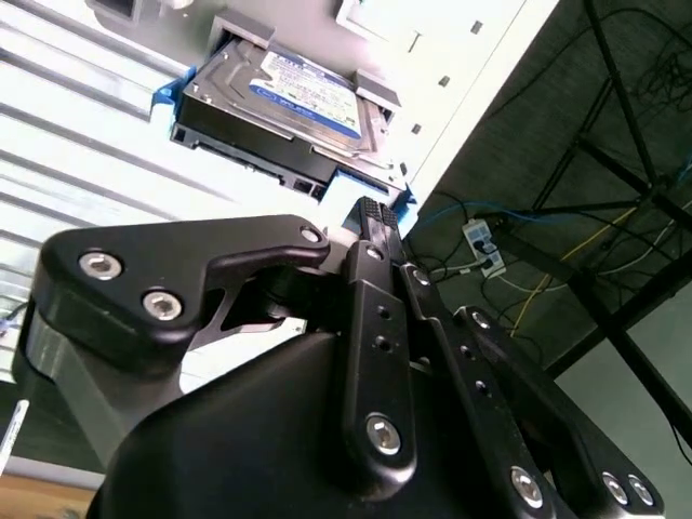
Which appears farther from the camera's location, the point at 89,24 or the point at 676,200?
the point at 676,200

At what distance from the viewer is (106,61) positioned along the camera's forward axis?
299 millimetres

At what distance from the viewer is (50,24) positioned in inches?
11.21

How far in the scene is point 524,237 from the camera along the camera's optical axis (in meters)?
1.36

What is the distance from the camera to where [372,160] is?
0.20m

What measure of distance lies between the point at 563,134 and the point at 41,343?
4.432 ft

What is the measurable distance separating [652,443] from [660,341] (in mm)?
328

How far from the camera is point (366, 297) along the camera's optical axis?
0.314 feet

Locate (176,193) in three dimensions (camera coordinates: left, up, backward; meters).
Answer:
(0.142, 0.054, -0.360)

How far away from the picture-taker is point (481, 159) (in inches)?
48.40

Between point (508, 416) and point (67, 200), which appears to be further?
point (67, 200)

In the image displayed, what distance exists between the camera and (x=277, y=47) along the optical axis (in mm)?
278

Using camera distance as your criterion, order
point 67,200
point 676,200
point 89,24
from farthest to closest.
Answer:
point 676,200 → point 67,200 → point 89,24

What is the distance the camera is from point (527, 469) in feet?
0.23

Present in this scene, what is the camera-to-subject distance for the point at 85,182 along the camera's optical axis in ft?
1.15

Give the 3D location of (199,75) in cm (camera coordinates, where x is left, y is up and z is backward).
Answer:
(6.2, 7.8, -18.2)

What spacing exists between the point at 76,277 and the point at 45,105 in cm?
32.8

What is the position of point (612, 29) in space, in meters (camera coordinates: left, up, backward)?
(-0.661, 0.562, -1.043)

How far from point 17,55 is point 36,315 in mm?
321

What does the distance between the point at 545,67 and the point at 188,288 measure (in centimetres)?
125.0

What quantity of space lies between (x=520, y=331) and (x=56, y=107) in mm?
1619

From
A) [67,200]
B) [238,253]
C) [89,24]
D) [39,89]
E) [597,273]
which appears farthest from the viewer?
[597,273]

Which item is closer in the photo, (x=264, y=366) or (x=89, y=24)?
(x=264, y=366)
